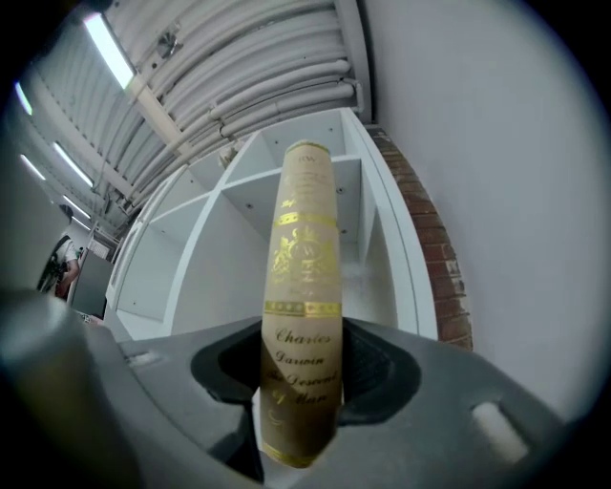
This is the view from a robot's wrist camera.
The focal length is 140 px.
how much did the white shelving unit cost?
Can't tell from the photo
Could you estimate how far the book at (x=304, y=314) is from the camera? [centimeters] Digits only.
7.9
Determine the distance from the book at (x=304, y=314) to the point at (x=410, y=230). [centimeters] Digits only.
12.4
What is the depth value of the point at (x=304, y=322)? [centimeters] Digits only.
7.8
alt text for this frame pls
Gripper holding an item near white shelves
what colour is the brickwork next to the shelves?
The brickwork is reddish brown.
Estimate how far from the lens the point at (x=223, y=146) is. [centimeters] Digits only.
47.5
